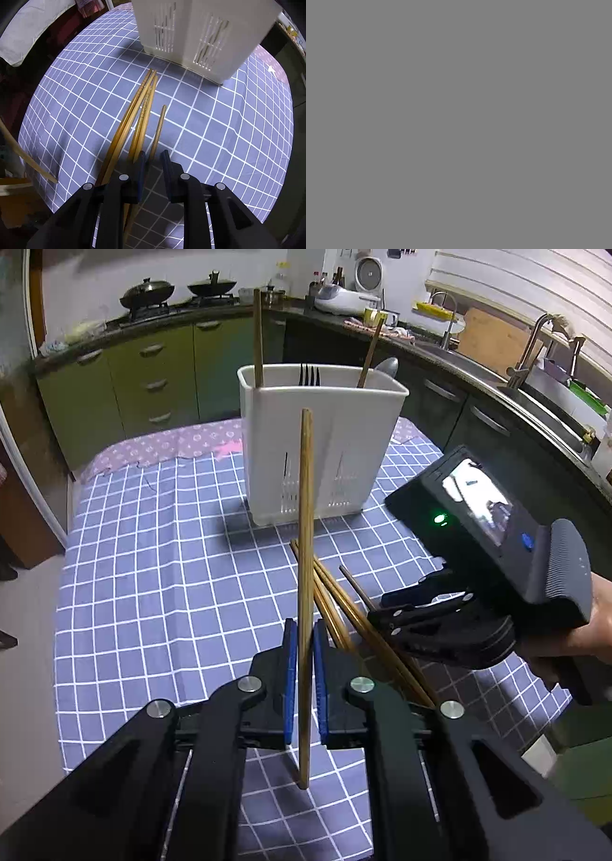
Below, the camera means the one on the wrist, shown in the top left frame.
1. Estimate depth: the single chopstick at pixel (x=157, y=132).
135 millimetres
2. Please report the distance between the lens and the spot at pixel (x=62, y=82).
166 millimetres
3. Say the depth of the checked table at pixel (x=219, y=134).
128 millimetres
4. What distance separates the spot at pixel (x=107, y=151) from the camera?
135 millimetres
